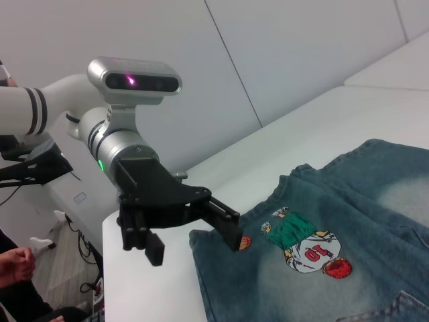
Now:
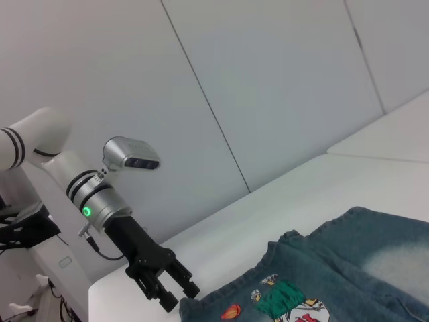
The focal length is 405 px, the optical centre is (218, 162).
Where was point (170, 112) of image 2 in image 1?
[177, 42]
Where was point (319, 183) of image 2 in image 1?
[334, 116]
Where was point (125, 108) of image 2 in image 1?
[130, 38]
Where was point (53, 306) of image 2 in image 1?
[72, 239]
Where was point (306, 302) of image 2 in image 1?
[317, 234]
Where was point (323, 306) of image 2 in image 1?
[334, 238]
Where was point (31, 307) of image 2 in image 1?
[51, 241]
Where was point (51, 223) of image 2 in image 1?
[64, 160]
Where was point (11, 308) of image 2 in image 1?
[33, 242]
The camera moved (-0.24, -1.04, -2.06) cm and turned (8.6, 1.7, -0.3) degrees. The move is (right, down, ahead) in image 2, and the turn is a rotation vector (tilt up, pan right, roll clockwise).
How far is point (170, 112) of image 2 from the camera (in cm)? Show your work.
In image 1: (177, 42)
Lens distortion: small
Corrected for the turn = (177, 42) rotated by (-8.6, -1.7, 0.3) degrees = (167, 105)
Parallax in y = 105 - 112 = -7 px, too small to triangulate
Depth by eye ≈ 84.3 cm
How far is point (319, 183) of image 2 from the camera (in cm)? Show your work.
In image 1: (334, 116)
Lens distortion: small
Corrected for the turn = (334, 116) rotated by (-8.6, -1.7, 0.3) degrees = (321, 178)
Parallax in y = 178 - 183 = -5 px, too small to triangulate
Depth by eye ≈ 77.9 cm
